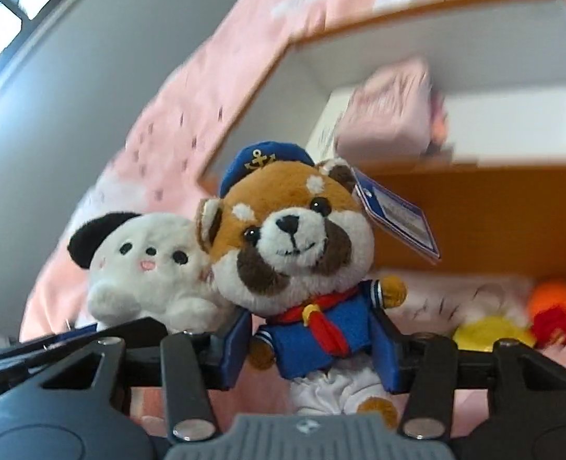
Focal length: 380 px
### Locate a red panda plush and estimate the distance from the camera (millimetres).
(291, 238), 123 millimetres

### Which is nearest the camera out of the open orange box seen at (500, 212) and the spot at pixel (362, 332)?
spot at pixel (362, 332)

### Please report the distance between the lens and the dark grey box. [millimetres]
no dark grey box visible

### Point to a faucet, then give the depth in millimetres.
no faucet in this image

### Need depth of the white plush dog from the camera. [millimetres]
171

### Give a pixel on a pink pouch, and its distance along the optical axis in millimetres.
(390, 113), 328 millimetres

